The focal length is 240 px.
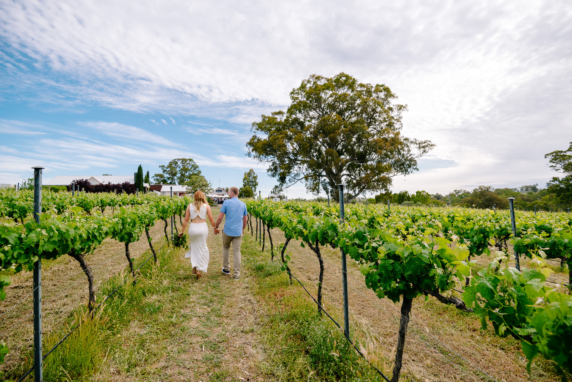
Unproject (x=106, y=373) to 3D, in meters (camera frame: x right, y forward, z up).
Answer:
(-2.01, 2.76, -2.05)

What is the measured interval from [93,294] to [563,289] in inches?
404

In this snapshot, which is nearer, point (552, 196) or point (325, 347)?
point (325, 347)

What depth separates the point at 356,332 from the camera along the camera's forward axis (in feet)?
12.1

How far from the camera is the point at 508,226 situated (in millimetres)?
6098

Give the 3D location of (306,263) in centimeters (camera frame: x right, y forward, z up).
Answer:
(67, 806, -239)

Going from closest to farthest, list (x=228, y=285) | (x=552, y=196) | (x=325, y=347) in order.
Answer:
(x=325, y=347)
(x=228, y=285)
(x=552, y=196)

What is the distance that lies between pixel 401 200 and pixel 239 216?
2957 cm

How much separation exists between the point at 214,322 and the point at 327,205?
23.9 feet

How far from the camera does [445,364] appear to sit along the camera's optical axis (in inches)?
132

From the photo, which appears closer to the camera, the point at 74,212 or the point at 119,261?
the point at 74,212

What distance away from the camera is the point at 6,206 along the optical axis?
8211 millimetres

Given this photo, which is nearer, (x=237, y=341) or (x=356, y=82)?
(x=237, y=341)

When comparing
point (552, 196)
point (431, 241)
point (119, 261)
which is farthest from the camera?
point (552, 196)

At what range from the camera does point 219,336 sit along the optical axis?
12.1 ft

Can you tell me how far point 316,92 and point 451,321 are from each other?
2353 centimetres

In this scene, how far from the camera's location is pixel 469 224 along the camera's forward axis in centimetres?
598

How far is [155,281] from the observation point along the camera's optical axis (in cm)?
526

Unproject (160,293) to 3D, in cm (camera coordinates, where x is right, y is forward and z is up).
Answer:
(-247, 484, -203)

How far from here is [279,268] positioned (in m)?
6.13

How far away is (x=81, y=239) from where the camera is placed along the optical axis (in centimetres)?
339

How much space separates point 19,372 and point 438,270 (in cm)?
446

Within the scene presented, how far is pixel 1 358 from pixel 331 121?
23483 millimetres
